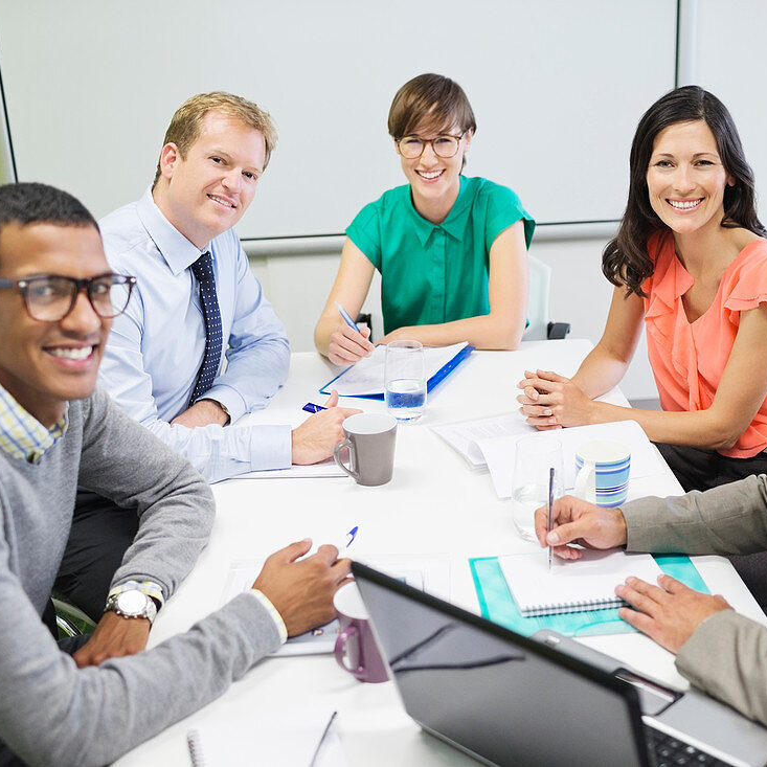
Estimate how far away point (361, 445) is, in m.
1.549
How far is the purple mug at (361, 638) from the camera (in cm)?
103.6
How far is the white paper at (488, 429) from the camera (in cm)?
181.0
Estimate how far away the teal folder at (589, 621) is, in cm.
117.3
